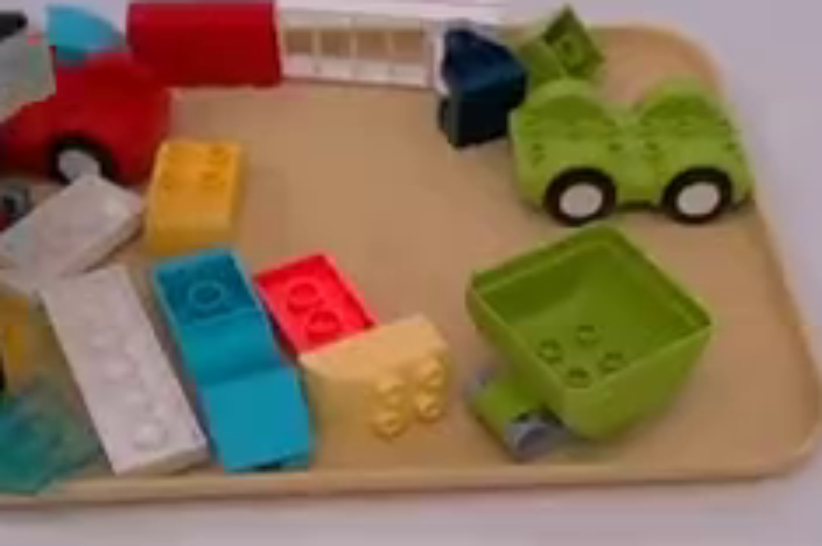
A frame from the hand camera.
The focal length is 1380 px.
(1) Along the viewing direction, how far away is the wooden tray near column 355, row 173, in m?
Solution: That's 0.577m.
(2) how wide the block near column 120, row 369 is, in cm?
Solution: 3.1cm
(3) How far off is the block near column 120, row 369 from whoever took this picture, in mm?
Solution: About 477mm.
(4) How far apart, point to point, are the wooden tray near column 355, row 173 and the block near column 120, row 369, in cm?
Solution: About 15.2cm.
